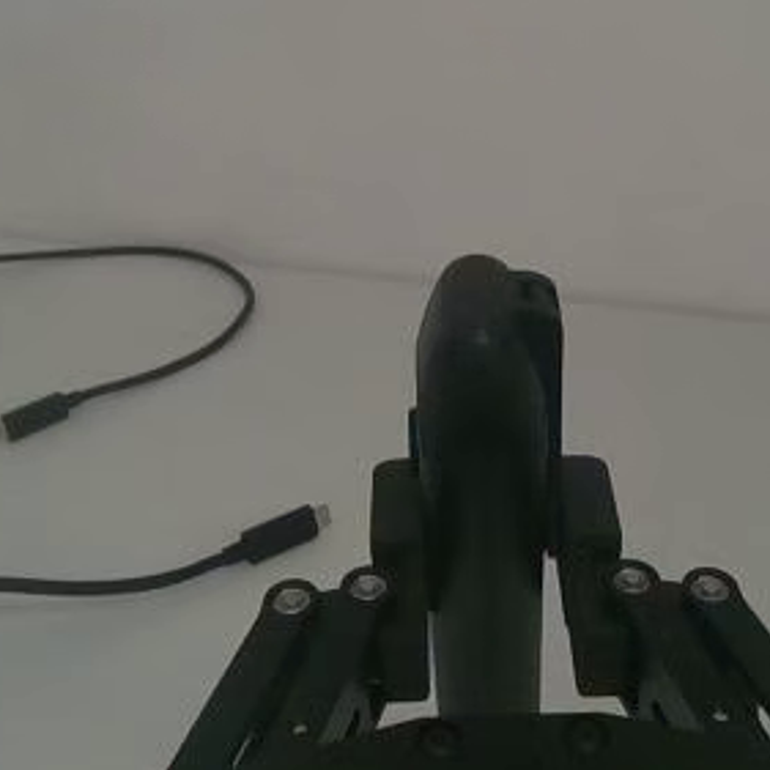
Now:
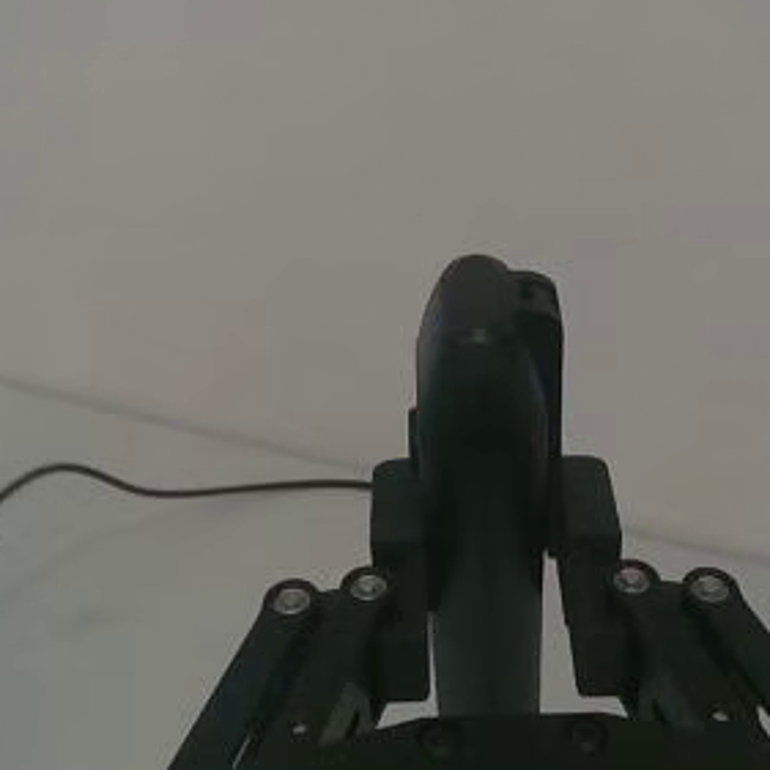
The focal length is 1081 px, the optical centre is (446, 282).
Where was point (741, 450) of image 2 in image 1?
[561, 173]
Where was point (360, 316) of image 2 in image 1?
[154, 59]
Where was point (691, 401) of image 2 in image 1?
[511, 125]
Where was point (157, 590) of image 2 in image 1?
out of view
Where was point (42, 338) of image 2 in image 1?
out of view
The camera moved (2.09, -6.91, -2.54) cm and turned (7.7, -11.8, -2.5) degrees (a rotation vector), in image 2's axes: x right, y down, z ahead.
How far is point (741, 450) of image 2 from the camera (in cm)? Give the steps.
Same point in image 1: (561, 173)
Lens distortion: small
Without the rotation = (561, 173) rotated by (-7.7, 11.8, 2.5) degrees = (796, 328)
Parallax in y = 328 - 450 = -122 px
Pixels from centre = 328 - 282 = 46 px
Depth = (focal length * move down - pixels from centre * move ahead) / parallax = (1081 * (-6.91) - 46 * (-2.54)) / (-122) = (-7469.71 - (-116.84)) / (-122) = -7352.87 / (-122) = 60.3 cm
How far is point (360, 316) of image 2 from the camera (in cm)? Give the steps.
Same point in image 1: (154, 59)
Lens distortion: small
Without the rotation = (154, 59) rotated by (-7.7, 11.8, 2.5) degrees = (393, 205)
Parallax in y = 205 - 316 = -111 px
Pixels from centre = 205 - 282 = -77 px
Depth = (focal length * move down - pixels from centre * move ahead) / parallax = (1081 * (-6.91) - (-77) * (-2.54)) / (-111) = (-7469.71 - 195.58) / (-111) = -7665.29 / (-111) = 69.1 cm
